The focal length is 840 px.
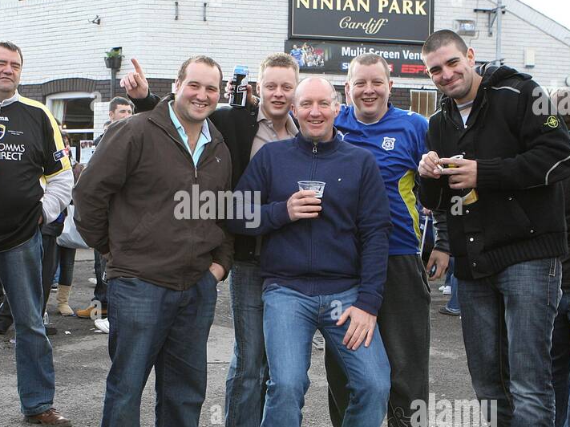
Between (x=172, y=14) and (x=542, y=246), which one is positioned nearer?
(x=542, y=246)

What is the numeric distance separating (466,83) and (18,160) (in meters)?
2.68

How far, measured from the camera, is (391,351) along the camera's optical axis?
4.25 m

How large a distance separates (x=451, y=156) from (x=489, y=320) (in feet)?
2.54

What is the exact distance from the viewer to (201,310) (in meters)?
4.09

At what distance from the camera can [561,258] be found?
380cm

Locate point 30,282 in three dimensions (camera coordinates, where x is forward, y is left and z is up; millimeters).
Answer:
(4984, 1554, -417)

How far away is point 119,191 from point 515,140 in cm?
183

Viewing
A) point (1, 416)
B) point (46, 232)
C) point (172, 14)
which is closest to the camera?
point (1, 416)

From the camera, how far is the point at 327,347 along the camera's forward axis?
13.6 feet

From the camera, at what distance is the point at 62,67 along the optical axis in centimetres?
1848

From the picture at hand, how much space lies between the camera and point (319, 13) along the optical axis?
1864cm

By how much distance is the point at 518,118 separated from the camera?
149 inches

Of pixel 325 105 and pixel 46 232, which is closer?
pixel 325 105

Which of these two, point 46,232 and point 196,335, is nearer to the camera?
point 196,335

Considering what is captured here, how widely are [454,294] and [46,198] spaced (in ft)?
16.6

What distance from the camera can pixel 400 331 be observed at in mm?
4233

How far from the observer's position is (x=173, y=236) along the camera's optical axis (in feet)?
12.9

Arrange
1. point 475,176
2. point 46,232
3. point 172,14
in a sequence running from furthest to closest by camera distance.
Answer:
1. point 172,14
2. point 46,232
3. point 475,176

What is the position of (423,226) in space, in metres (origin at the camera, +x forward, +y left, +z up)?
(4.86, -0.79, -0.08)

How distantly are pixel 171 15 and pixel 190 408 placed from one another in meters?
14.6

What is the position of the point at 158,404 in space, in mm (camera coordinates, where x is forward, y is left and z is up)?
(4125, 634, -959)

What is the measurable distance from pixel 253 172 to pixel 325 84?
1.79 feet
